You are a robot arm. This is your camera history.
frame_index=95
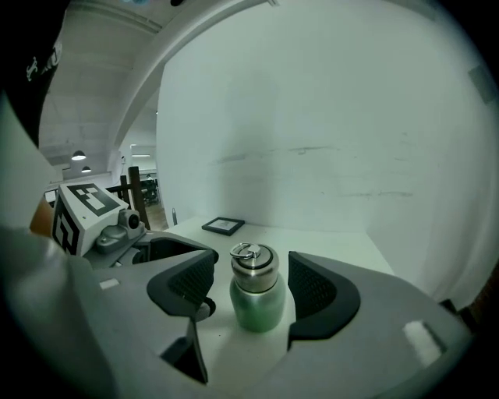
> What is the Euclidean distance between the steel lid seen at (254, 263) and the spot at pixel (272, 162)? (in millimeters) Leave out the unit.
353
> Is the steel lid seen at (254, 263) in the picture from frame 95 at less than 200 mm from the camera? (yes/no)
Yes
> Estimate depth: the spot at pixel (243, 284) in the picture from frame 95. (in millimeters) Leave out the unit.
105
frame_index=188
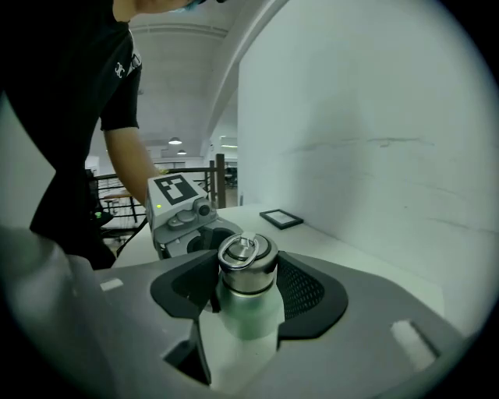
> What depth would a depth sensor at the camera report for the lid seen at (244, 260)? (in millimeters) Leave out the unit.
82
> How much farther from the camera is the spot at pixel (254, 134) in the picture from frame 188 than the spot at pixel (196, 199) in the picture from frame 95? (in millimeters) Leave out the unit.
95
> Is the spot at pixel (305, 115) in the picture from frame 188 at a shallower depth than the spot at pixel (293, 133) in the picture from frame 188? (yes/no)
Yes
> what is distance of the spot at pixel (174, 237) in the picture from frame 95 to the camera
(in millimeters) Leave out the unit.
148
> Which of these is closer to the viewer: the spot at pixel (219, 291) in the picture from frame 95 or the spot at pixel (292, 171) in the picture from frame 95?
spot at pixel (219, 291) in the picture from frame 95
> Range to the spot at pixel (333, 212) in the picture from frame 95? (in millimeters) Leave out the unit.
342
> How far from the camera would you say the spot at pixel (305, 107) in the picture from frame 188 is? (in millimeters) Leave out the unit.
346
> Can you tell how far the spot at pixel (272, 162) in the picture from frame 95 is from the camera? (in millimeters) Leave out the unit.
400
